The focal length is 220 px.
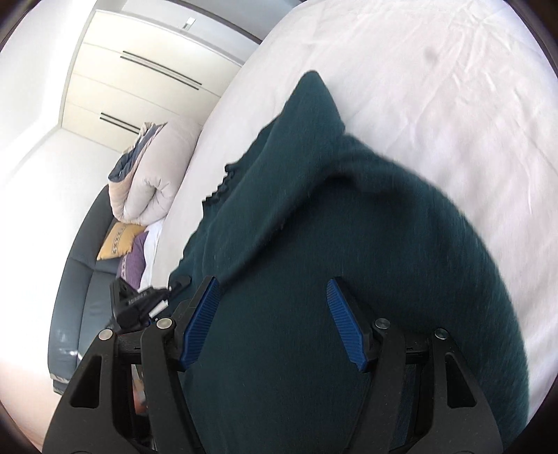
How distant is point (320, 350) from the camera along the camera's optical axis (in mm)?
126

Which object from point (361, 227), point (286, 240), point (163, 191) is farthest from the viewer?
point (163, 191)

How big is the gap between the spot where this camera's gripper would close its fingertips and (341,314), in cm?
4.7

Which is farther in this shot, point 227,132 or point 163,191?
point 163,191

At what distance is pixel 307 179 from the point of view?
0.554 ft

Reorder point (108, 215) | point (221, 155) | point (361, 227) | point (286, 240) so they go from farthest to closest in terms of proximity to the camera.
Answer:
point (108, 215) → point (221, 155) → point (286, 240) → point (361, 227)

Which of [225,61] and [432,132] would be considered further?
[225,61]

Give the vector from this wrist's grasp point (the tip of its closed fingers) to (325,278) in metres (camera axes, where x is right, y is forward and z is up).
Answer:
(0.036, 0.016, 0.002)

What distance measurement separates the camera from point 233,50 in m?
1.78

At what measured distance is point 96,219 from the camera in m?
1.49

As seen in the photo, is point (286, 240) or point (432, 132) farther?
point (286, 240)

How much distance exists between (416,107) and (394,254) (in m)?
0.11

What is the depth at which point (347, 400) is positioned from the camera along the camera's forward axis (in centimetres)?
9.4

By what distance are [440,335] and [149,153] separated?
136.9 centimetres

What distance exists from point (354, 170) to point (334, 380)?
0.459 feet

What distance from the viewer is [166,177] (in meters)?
1.05

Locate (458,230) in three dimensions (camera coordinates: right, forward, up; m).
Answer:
(0.090, 0.076, -0.001)

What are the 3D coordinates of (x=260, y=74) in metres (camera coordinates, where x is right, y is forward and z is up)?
(-0.040, 0.601, 0.526)

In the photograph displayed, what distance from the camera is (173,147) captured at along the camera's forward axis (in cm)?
113.1

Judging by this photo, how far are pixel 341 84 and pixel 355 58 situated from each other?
5.8 centimetres

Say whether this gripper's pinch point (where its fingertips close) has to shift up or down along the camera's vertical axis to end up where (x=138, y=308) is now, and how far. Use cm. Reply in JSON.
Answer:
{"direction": "down", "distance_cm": 9.2}

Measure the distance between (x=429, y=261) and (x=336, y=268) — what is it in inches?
2.53

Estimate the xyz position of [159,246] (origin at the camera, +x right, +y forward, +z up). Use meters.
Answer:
(-0.570, 0.997, -0.090)

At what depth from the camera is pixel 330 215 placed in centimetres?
15.8

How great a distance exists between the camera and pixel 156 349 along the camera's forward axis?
0.203ft

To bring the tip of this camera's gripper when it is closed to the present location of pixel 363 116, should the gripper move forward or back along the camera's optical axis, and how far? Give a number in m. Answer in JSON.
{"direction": "forward", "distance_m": 0.034}

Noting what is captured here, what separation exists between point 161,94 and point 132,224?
157.9 centimetres
